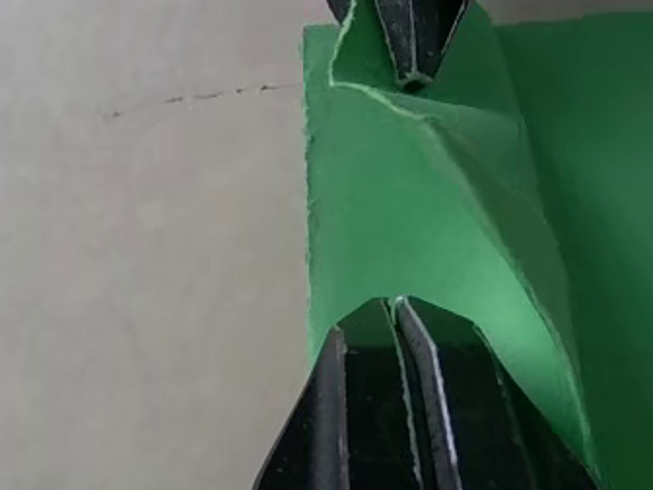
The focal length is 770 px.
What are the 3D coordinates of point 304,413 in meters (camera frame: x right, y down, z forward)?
(-0.002, 0.015, 0.069)

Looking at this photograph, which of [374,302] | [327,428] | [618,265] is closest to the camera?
[327,428]

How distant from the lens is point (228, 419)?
0.109m

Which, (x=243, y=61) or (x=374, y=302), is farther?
(x=243, y=61)

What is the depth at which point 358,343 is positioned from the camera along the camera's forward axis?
75 mm

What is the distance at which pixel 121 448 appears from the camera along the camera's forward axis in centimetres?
10.9

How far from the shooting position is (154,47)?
0.157 meters

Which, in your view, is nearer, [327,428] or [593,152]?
[327,428]

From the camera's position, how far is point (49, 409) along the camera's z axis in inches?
4.48

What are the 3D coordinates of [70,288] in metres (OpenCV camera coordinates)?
(-0.042, 0.007, 0.126)

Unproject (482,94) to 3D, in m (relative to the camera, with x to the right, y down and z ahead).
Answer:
(0.026, -0.025, 0.130)

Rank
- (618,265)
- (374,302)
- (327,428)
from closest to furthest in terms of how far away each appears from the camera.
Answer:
1. (327,428)
2. (374,302)
3. (618,265)

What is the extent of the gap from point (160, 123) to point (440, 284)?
0.069 metres

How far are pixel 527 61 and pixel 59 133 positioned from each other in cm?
8.9

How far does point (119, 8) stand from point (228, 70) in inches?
1.31

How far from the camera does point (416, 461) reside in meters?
0.063

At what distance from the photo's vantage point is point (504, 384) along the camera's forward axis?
0.233 feet

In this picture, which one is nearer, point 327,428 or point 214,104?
point 327,428

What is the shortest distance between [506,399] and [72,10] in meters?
0.136

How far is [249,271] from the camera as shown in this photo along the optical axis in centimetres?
12.3

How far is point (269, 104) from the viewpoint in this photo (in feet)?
0.469

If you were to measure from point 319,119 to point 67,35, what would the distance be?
0.064m

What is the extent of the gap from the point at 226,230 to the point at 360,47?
0.121 feet
